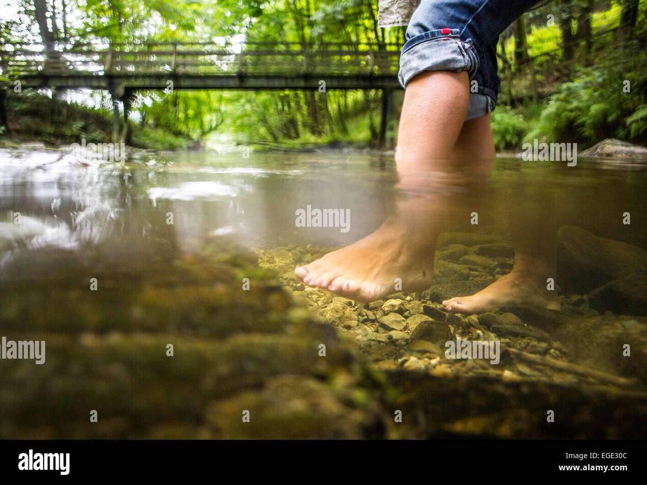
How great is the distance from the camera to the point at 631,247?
1163 mm

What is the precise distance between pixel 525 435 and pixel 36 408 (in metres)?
0.50

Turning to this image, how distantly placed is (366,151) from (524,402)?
176 inches

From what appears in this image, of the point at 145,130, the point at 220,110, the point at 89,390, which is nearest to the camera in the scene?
the point at 89,390

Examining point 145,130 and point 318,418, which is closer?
point 318,418

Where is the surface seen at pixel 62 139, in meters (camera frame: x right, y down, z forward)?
(-1.71, -0.67, 2.25)

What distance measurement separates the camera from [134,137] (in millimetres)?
4127

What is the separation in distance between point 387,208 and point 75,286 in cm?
65

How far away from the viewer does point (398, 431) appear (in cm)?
38

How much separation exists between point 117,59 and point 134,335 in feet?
12.2

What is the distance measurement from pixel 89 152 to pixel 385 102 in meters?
4.36

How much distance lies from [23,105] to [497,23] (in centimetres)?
268

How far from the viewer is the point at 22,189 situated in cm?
83

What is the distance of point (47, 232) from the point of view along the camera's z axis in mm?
538

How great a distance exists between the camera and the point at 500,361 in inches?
23.9

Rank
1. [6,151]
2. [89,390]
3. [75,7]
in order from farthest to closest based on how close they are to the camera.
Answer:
[75,7], [6,151], [89,390]

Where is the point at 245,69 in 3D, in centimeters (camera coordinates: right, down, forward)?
(-110, -245, 488)

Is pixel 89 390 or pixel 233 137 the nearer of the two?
pixel 89 390

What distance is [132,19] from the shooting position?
2.82 metres

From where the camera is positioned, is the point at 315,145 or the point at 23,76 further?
the point at 315,145

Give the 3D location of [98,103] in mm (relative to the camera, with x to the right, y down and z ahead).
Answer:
(-2176, -1344, 3335)

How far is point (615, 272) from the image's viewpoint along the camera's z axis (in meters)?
1.09

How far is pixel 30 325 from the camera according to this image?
341 mm
